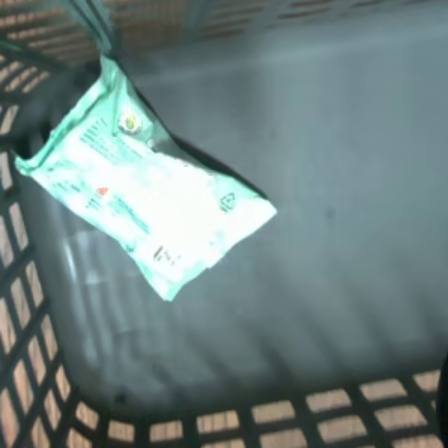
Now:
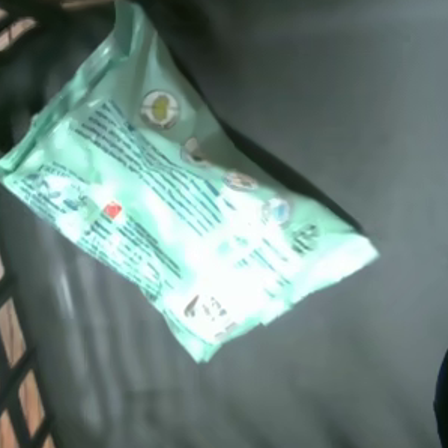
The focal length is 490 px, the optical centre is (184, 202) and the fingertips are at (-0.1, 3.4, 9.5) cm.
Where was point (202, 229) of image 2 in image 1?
[162, 199]
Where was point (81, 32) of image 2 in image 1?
[76, 80]
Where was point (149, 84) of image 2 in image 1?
[123, 107]
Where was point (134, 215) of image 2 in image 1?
[116, 193]
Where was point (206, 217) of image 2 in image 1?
[164, 191]
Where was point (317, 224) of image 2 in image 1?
[235, 192]
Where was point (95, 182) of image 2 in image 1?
[91, 172]
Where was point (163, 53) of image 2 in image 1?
[130, 88]
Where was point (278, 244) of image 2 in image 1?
[211, 206]
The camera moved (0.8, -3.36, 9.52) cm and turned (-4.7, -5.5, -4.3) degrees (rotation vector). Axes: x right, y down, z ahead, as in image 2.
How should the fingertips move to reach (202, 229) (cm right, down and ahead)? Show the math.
Match in image 1: (162, 199)
Lens distortion: small
Without the rotation = (162, 199) rotated by (4.7, 5.5, 4.3) degrees = (211, 159)
Disparity in y = 159 - 229 = -70 px
Pixels from centre = 159 - 202 = -43 px
Depth = (focal length × move down - pixels from centre × move ahead) / disparity = (490 × (-3.36) - (-43) × 9.52) / (-70) = (-1646.4 - (-409.36)) / (-70) = -1237.04 / (-70) = 17.7 cm
Right of the camera = (x - centre x) × depth / focal length = (202 - 184) × 17.7 / 490 = 0.7 cm
Down from the camera = (y - centre y) × depth / focal length = (229 - 202) × 17.7 / 490 = 1.0 cm
From the fingertips = (right, down, depth) - fingertips = (0.7, 1.0, 17.7) - (-0.1, 3.4, 9.5) = (0.8, -2.4, 8.2) cm
If I closed now, would that point be between the fingertips? no
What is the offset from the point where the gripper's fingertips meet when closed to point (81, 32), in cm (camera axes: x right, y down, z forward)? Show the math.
Match in image 1: (76, 80)
Lens distortion: small
Without the rotation = (76, 80) rotated by (4.7, 5.5, 4.3) degrees = (133, 32)
Disparity in x = 133 - 81 = 52 px
Pixels from centre = 133 - 184 = -51 px
Depth = (focal length × move right - pixels from centre × move ahead) / disparity = (490 × 0.8 - (-51) × 9.52) / 52 = (392 - (-485.52)) / 52 = 877.52 / 52 = 16.9 cm
Right of the camera = (x - centre x) × depth / focal length = (81 - 184) × 16.9 / 490 = -3.6 cm
Down from the camera = (y - centre y) × depth / focal length = (32 - 202) × 16.9 / 490 = -5.9 cm
From the fingertips = (right, down, depth) - fingertips = (-3.6, -5.9, 16.9) - (-0.1, 3.4, 9.5) = (-3.5, -9.3, 7.4) cm
If I closed now, would that point be between the fingertips? no
